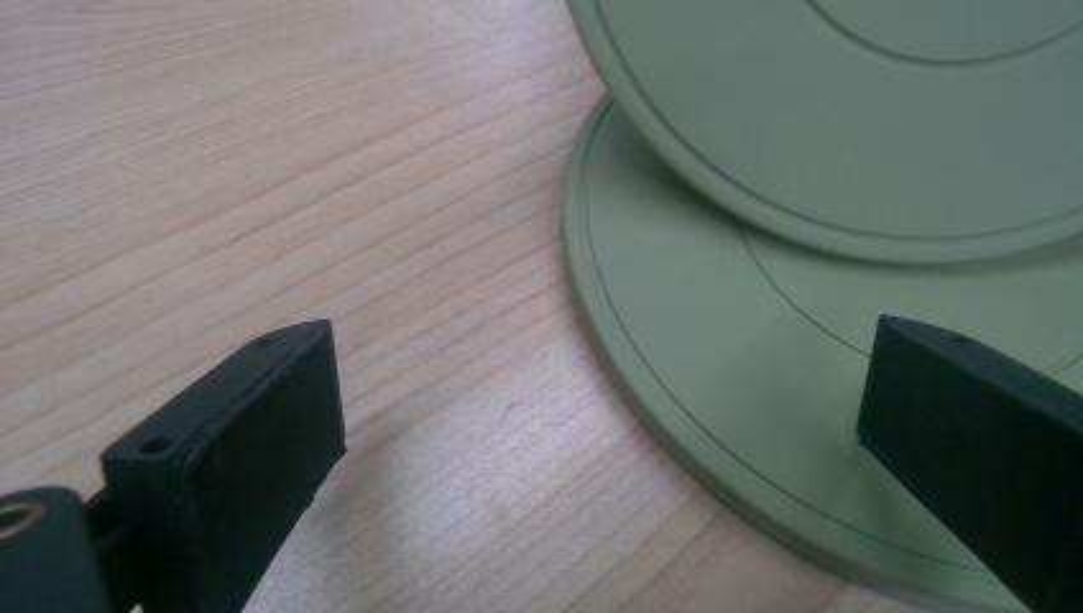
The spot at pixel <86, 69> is 0.0 cm above the tabletop.
